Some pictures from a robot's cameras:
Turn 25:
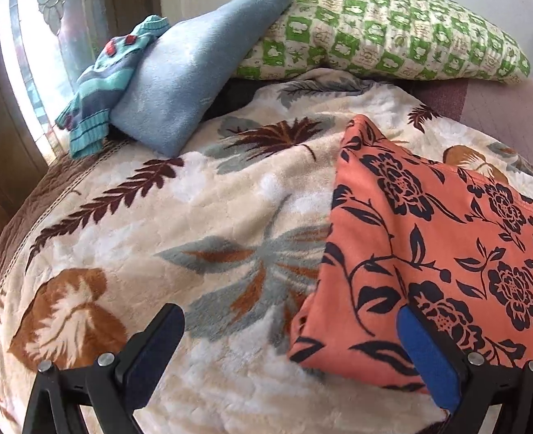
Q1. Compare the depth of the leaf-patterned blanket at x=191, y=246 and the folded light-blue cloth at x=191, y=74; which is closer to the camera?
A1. The leaf-patterned blanket.

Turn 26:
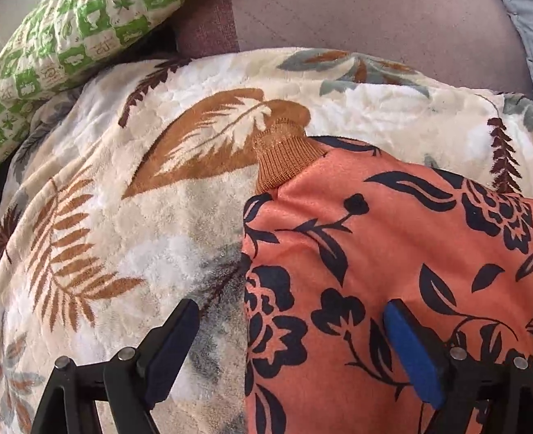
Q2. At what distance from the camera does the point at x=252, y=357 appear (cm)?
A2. 9.0cm.

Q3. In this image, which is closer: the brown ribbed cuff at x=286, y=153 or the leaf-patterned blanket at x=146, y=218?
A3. The brown ribbed cuff.

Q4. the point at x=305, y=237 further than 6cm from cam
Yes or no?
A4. Yes.

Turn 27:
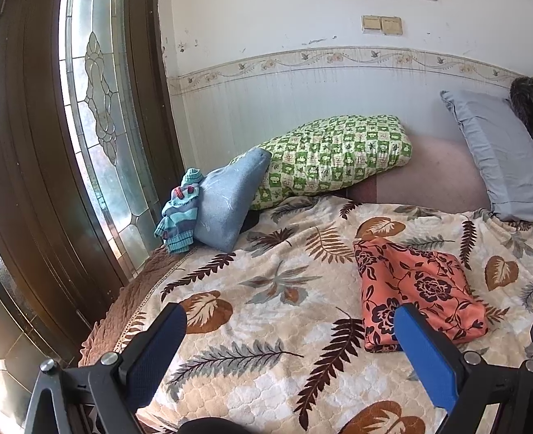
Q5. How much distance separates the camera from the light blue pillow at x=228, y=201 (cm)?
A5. 69.9cm.

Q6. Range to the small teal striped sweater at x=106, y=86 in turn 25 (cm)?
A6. 25.3cm.

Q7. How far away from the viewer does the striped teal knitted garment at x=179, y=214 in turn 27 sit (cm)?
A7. 67.5cm.

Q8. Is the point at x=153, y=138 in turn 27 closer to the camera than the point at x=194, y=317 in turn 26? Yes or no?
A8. No.

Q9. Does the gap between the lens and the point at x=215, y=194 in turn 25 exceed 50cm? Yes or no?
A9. No.

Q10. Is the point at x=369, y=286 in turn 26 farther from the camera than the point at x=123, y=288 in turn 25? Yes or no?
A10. No.

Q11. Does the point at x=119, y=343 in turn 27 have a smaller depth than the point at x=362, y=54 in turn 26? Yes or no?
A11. No.

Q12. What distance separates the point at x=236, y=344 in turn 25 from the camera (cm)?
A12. 14.4cm.

